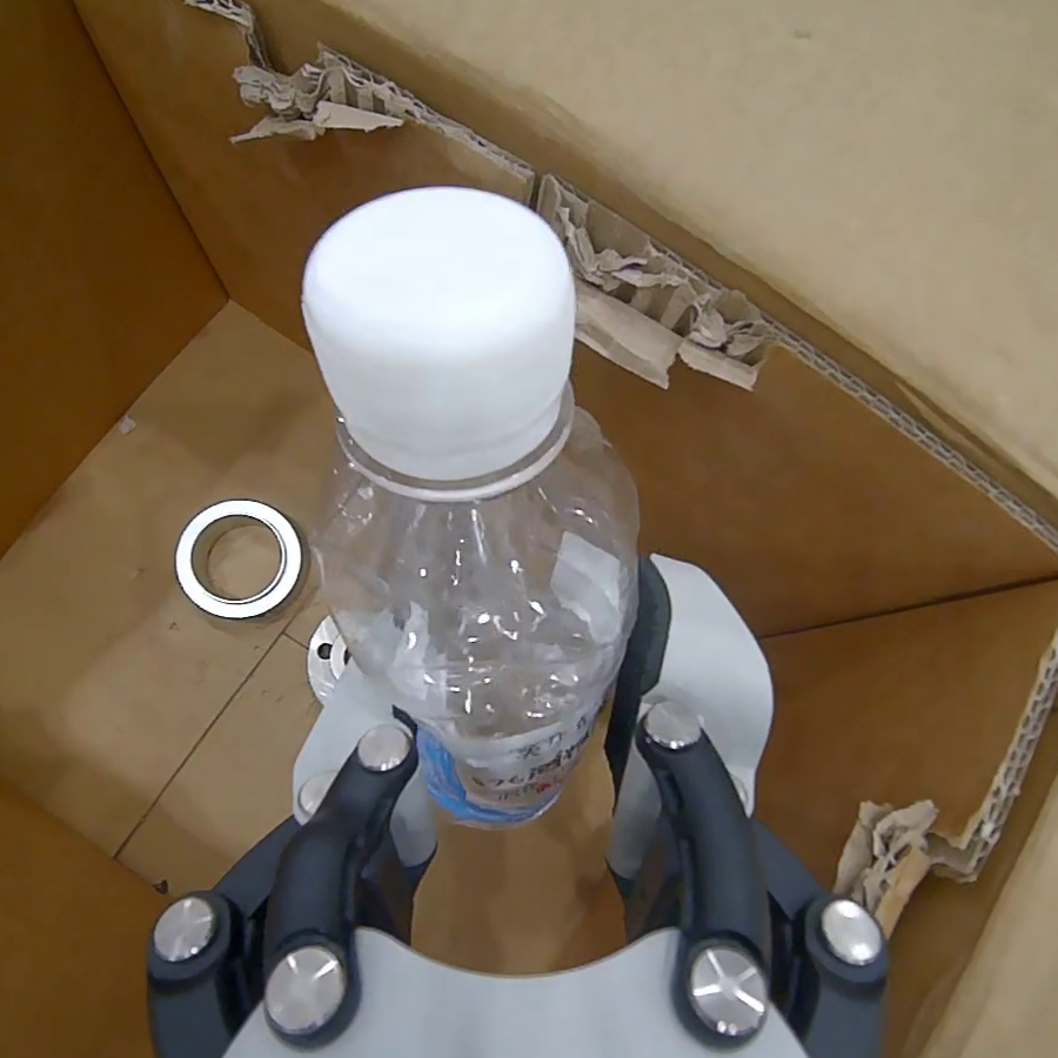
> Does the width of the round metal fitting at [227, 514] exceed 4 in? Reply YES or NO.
NO
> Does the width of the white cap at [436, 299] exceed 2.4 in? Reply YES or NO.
NO
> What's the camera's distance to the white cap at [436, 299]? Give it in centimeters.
5.2 cm
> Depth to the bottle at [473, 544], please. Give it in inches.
2.8 in
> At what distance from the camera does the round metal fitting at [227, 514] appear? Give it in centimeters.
23.9 cm
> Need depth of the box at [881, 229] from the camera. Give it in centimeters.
11.3 cm
